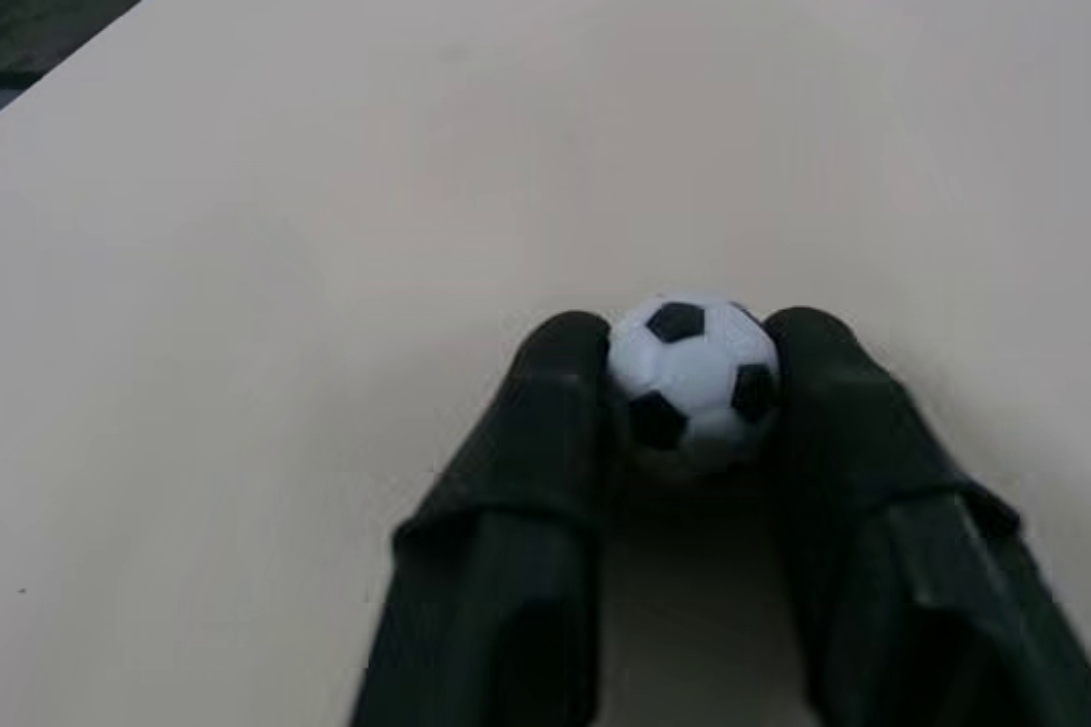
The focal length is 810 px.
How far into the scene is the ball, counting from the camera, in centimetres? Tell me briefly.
Seen from the camera, the ball lies at a depth of 8 cm.
